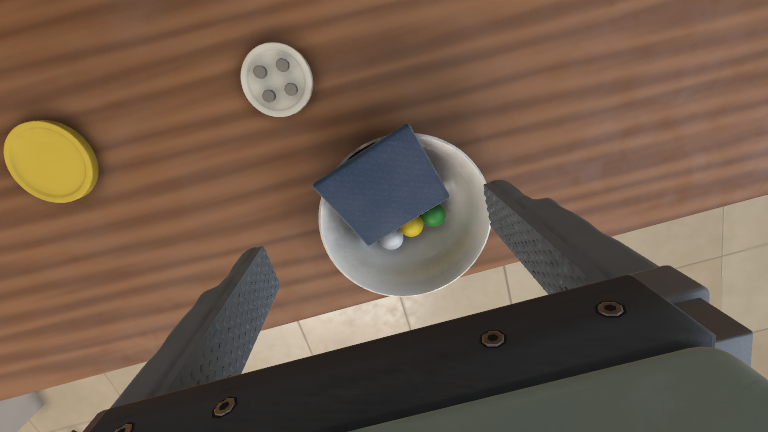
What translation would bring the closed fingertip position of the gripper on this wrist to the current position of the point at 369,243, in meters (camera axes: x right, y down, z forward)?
(-0.011, 0.015, 0.163)

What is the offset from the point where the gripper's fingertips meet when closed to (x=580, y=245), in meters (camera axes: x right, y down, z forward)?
(0.058, -0.002, -0.081)

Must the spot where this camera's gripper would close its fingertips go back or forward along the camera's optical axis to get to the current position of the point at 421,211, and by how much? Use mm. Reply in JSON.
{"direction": "forward", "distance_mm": 154}

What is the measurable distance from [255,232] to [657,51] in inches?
16.15

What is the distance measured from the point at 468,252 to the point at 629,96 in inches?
8.19

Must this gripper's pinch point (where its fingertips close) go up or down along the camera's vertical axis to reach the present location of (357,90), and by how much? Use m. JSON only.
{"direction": "up", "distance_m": 0.123}

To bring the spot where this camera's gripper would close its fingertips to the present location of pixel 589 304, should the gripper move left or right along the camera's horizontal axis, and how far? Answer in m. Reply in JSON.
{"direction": "right", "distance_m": 0.040}

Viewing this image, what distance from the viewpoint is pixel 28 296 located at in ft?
1.273

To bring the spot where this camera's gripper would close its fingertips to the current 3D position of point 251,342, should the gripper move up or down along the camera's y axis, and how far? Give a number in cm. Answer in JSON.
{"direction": "down", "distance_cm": 3.9}

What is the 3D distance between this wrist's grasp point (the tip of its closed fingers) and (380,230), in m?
0.156

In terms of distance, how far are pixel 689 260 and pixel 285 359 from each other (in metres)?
1.508

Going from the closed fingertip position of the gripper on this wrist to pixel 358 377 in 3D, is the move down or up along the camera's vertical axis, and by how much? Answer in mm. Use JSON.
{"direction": "down", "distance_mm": 18}

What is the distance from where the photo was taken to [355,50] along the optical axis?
323 mm

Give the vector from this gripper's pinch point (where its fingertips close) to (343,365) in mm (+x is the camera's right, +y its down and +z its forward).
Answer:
(-5, 18, -115)

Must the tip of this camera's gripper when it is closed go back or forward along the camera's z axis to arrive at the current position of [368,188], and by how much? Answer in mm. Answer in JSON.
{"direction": "forward", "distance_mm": 122}

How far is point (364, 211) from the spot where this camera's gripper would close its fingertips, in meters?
0.138

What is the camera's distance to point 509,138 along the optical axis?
35.3 centimetres

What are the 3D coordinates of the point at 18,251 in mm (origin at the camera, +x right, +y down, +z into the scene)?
(-364, 35, 371)

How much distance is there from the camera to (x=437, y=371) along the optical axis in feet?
0.204

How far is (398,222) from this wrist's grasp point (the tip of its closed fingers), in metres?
0.156
